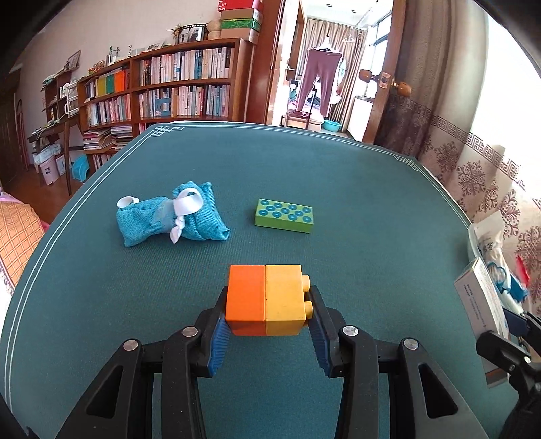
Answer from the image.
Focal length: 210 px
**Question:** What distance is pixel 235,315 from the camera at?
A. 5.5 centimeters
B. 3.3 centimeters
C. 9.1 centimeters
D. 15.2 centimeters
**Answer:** C

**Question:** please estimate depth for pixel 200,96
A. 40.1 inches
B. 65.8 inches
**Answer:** A

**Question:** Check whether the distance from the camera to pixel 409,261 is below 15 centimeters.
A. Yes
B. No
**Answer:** B

